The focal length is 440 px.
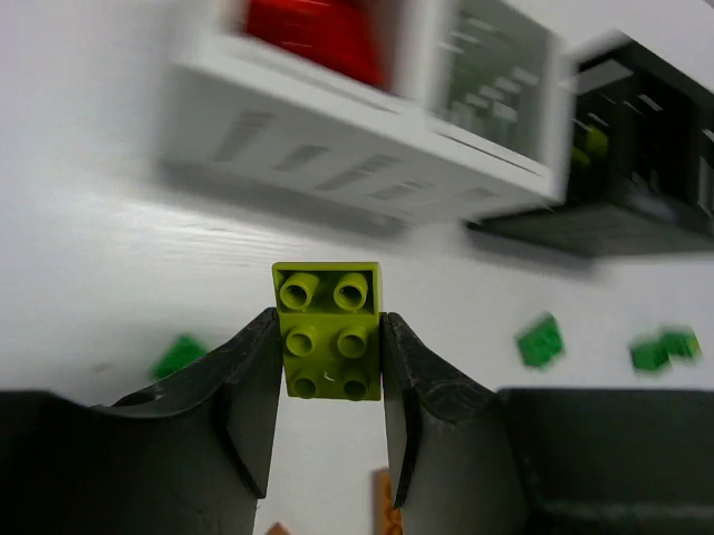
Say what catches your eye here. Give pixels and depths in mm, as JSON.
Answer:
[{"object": "yellow-green lego", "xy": [328, 330], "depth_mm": 135}]

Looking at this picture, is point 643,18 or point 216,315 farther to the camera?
point 643,18

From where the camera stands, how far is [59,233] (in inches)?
9.28

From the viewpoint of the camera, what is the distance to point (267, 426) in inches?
4.53

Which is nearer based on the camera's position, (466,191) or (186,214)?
(466,191)

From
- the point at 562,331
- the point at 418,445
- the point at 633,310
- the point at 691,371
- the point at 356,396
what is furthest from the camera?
the point at 691,371

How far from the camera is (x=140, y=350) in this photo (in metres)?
0.25

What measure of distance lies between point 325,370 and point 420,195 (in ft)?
0.48

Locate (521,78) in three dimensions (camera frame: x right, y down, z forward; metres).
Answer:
(0.098, -0.110, 0.247)

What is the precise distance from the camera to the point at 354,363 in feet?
0.46

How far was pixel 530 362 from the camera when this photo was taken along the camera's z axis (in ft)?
1.29

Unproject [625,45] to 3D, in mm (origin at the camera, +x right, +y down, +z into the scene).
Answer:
(168, -137, 262)

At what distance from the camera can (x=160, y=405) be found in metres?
0.07

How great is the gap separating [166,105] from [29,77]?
0.224 feet

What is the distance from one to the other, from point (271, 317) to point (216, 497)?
0.06 meters

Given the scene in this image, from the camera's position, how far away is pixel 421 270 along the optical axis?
0.35 meters

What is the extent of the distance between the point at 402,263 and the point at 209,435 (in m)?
0.28

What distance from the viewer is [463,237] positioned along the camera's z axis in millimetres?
369
